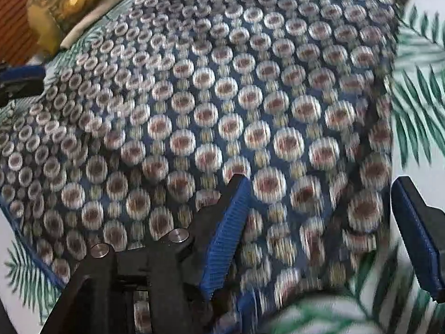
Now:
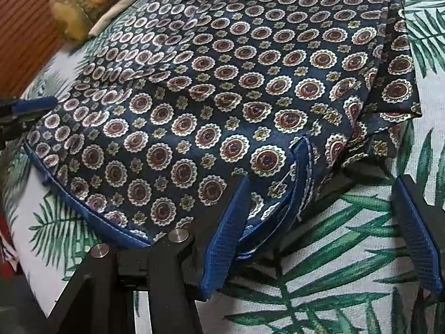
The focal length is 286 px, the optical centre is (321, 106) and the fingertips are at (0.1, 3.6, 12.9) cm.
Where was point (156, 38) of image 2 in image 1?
[118, 74]
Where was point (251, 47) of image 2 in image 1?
[213, 108]
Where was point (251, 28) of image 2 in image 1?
[216, 80]
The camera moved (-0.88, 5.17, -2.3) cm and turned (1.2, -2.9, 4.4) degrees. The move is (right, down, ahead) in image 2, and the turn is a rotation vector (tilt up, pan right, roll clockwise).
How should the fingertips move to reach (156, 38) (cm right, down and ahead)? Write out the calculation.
Match in image 1: (118, 74)
Lens distortion: too large to triangulate
Depth ≈ 22.1 cm
Right of the camera ≈ -14.8 cm
Down from the camera ≈ -6.1 cm
Offset = (right, down, depth) − fingertips = (-14.8, -6.1, 22.1) − (0.1, 3.6, 12.9) = (-14.9, -9.7, 9.2) cm
Between the fingers? no
